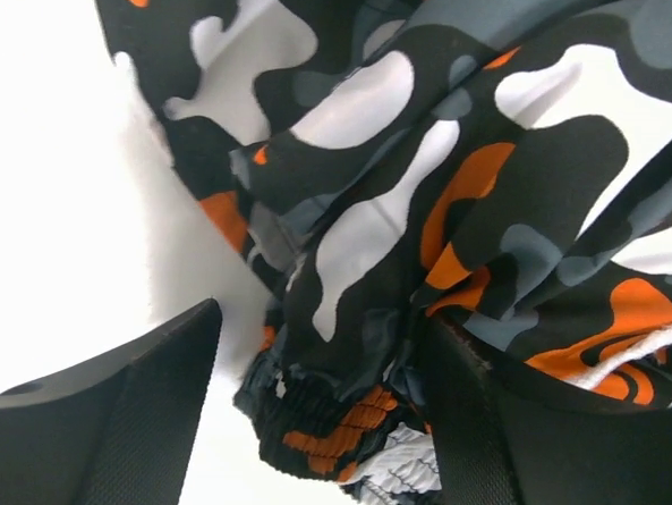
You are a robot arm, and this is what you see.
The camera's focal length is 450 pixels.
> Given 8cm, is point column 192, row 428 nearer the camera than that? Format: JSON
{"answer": false}
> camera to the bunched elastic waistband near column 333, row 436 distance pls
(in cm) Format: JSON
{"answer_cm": 14.1}
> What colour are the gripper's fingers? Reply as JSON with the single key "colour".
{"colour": "black"}
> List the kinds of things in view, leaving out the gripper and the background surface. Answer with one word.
Fabric
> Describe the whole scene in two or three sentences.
A crumpled piece of camouflage-patterned fabric, with a gathered, ribbed edge near the bottom, lies against a plain white background. Two dark gripper fingers reach in from the lower left and lower right, on either side of the gathered part. A whitish cord is visible at the right.
